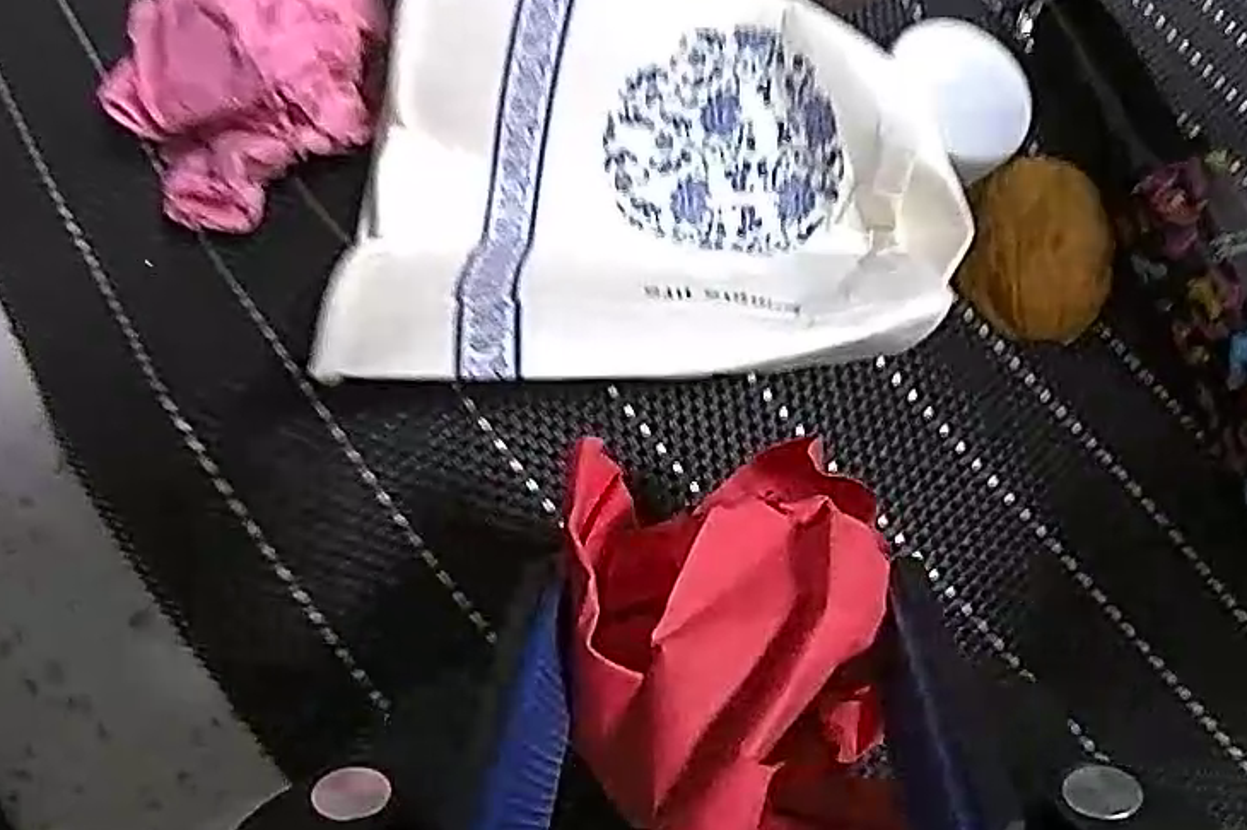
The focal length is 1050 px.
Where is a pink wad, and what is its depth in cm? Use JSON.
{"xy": [251, 46], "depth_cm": 14.8}
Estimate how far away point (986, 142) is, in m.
0.19
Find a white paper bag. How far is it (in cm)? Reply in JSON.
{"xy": [641, 163], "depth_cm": 16.9}
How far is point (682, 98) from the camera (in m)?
0.17
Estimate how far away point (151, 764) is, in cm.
13.6
